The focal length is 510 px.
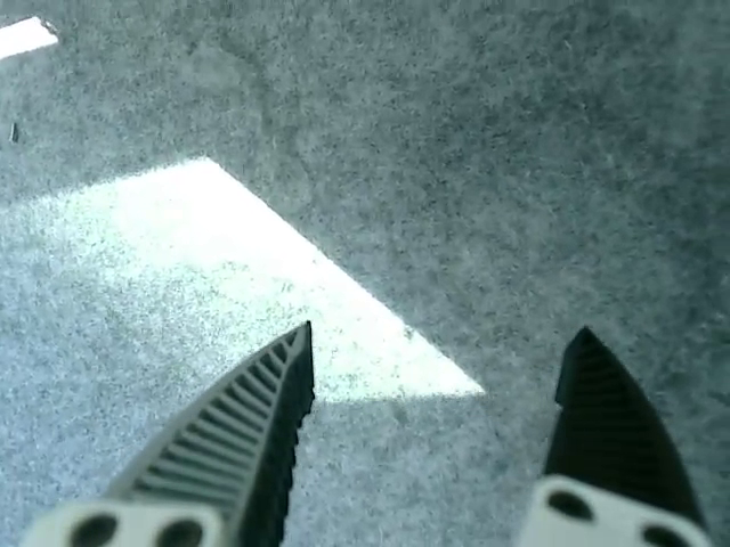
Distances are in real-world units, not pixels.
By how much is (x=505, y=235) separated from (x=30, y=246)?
23.1 cm

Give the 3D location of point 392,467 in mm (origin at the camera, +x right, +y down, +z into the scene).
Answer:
(13, 86, 232)

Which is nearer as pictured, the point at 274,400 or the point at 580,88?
the point at 274,400

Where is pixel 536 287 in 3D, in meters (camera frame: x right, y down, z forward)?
(0.070, 0.004, 0.211)

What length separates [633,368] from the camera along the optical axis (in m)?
0.209

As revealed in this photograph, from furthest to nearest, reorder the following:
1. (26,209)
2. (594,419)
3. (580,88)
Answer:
(26,209) → (580,88) → (594,419)

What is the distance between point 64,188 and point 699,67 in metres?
0.279

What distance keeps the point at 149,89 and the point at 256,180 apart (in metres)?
0.065

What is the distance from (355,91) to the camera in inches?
8.53

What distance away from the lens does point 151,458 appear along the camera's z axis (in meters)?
0.085

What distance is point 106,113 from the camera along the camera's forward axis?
0.241 m

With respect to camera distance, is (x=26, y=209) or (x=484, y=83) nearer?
(x=484, y=83)

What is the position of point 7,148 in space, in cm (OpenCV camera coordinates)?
(-17.7, -6.4, 25.6)

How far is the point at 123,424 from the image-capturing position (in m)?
0.261

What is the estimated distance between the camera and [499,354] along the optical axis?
0.217m

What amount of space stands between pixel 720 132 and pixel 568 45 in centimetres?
6.6

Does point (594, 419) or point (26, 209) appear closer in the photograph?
point (594, 419)

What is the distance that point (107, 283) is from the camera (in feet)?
0.827

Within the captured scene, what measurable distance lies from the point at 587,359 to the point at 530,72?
13.6cm

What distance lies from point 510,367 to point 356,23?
157mm

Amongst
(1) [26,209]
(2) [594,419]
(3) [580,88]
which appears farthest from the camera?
(1) [26,209]

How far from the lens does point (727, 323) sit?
201mm

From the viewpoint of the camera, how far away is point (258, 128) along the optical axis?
227 millimetres
